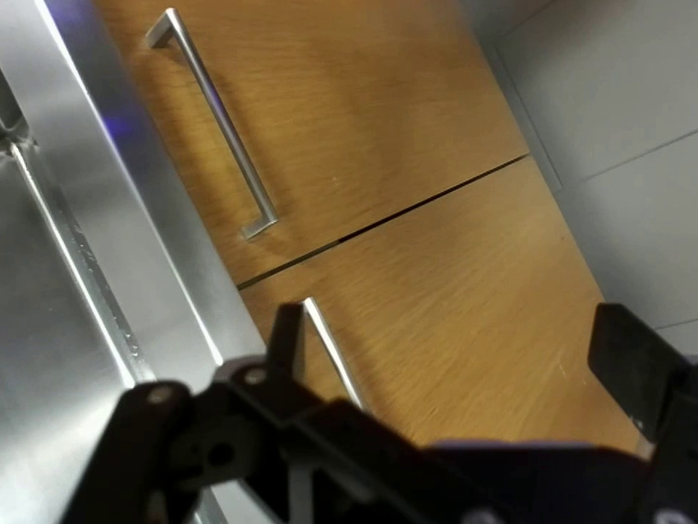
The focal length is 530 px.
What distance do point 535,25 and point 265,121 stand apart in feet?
2.127

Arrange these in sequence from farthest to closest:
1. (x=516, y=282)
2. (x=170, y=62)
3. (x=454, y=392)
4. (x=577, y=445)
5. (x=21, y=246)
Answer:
1. (x=21, y=246)
2. (x=516, y=282)
3. (x=454, y=392)
4. (x=170, y=62)
5. (x=577, y=445)

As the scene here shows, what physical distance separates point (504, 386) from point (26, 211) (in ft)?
2.757

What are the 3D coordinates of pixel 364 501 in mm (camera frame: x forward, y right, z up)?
(79, 2, -36)

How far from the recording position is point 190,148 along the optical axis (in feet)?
1.277

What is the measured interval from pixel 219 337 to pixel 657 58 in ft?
2.680

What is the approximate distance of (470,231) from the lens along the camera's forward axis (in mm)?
673

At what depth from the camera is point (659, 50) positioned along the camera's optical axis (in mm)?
812

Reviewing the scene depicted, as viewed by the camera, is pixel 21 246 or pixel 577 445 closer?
pixel 577 445

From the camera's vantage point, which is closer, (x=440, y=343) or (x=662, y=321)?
(x=440, y=343)

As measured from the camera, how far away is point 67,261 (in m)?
0.951

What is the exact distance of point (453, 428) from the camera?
507 mm

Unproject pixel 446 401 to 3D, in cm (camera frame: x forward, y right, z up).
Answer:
(51.1, 9.3, -13.4)

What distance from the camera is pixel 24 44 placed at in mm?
341

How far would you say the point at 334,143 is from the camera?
52.6 centimetres

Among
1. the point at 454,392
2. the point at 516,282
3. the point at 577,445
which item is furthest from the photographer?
the point at 516,282

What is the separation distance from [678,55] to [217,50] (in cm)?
70.8

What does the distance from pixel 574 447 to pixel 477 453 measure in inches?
0.72

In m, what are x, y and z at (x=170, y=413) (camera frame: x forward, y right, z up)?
(0.101, -0.034, -0.029)

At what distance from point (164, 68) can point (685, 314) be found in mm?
886

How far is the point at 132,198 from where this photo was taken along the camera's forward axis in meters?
0.321

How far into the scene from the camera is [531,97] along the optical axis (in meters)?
0.935
